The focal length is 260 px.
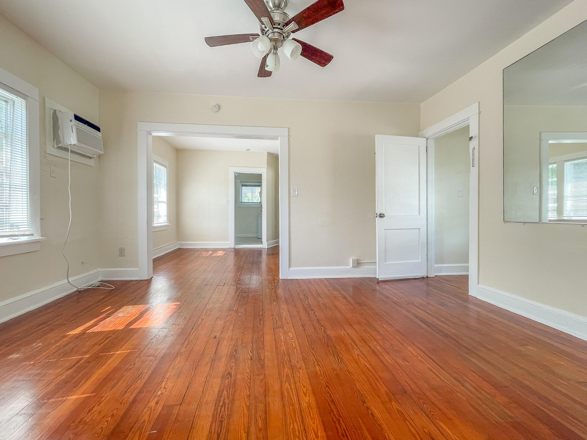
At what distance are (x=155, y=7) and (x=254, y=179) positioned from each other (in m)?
7.46

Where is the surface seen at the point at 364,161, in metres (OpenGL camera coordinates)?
(1.00, 0.83, -3.71)

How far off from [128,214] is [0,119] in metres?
1.53

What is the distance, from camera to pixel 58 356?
159 centimetres

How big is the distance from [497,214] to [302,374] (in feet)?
7.94

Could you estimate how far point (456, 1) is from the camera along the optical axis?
191 cm

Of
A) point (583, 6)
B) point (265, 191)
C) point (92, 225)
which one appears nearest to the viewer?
point (583, 6)

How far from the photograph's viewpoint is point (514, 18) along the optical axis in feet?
6.79

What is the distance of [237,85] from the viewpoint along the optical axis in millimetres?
3199

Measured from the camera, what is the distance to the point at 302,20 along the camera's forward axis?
1.73 metres

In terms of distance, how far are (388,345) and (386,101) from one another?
324 centimetres

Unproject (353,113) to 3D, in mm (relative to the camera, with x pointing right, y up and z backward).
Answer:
(846, 1500, -3689)

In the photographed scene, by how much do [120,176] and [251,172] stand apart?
3.72m

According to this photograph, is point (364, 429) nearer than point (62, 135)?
Yes

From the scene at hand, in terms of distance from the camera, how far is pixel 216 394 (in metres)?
1.26

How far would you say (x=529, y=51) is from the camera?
7.33ft

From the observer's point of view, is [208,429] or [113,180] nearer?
[208,429]

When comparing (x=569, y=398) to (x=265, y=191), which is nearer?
(x=569, y=398)

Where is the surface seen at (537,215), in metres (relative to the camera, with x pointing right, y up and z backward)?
(2.03, 0.04, -2.18)

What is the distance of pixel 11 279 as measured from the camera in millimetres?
2188

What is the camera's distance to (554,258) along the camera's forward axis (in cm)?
208

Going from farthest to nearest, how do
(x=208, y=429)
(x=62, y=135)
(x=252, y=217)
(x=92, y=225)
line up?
(x=252, y=217) > (x=92, y=225) > (x=62, y=135) > (x=208, y=429)

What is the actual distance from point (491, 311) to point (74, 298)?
406 cm
